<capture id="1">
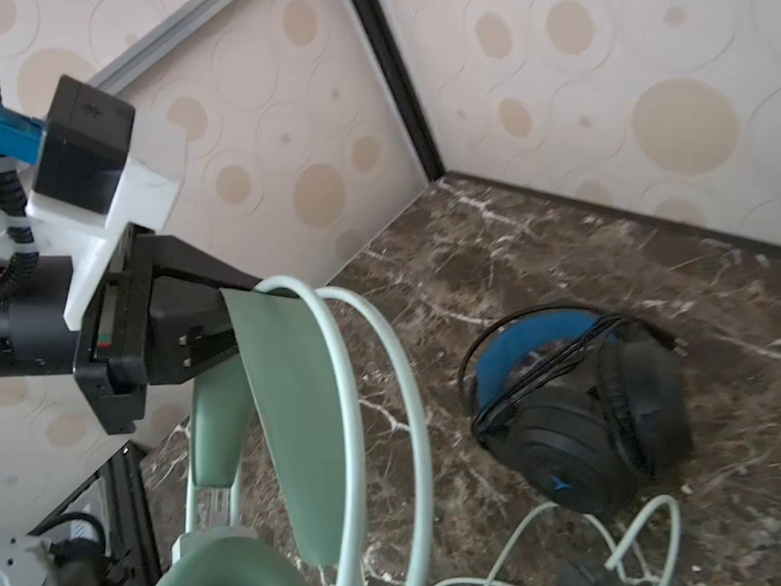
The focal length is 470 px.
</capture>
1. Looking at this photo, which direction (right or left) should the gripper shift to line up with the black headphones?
right
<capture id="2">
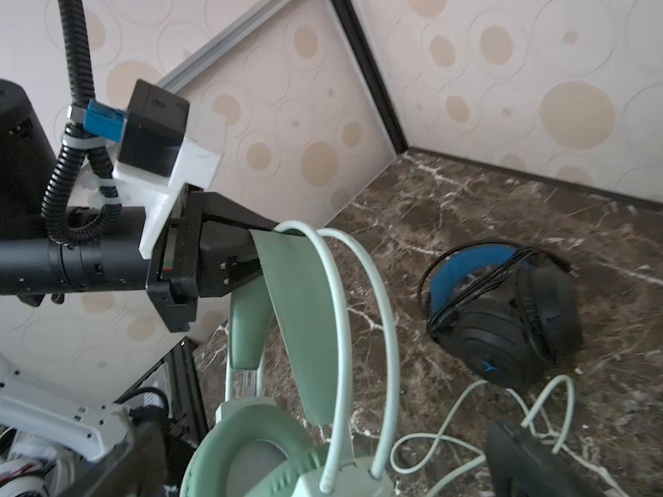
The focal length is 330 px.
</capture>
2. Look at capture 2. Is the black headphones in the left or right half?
right
